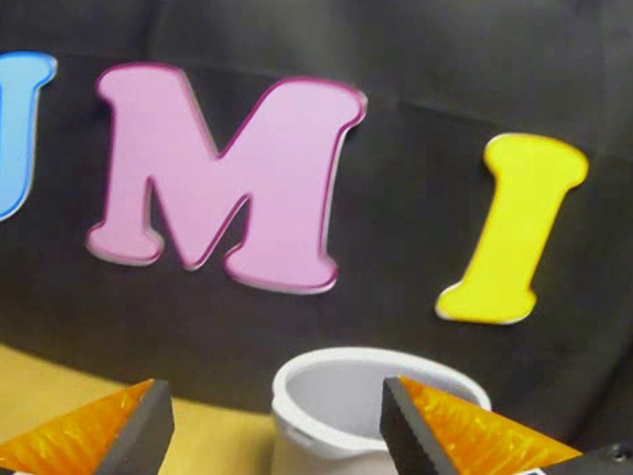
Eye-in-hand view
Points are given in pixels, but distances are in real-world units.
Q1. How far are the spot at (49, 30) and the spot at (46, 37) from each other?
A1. 1.0 cm.

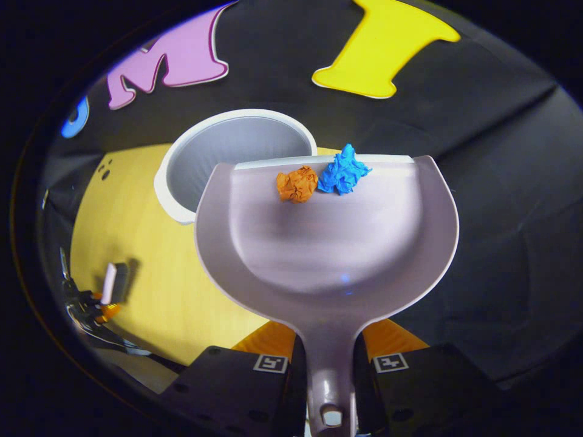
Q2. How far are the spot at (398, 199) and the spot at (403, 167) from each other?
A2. 3.8 cm.

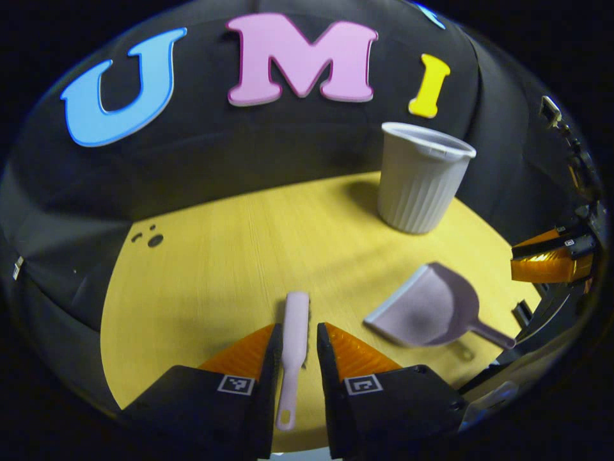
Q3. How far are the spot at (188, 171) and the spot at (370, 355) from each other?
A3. 50.0 cm.

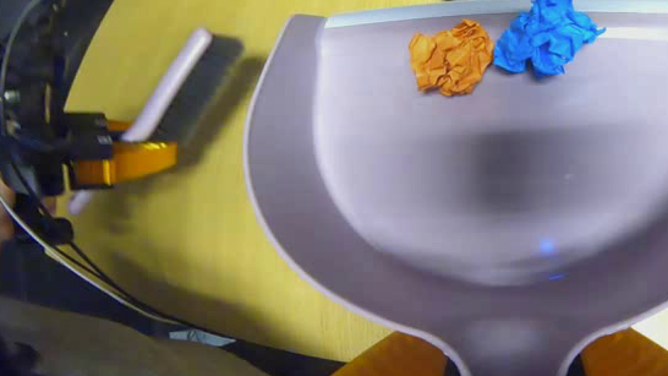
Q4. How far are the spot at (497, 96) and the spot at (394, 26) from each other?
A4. 6.7 cm.

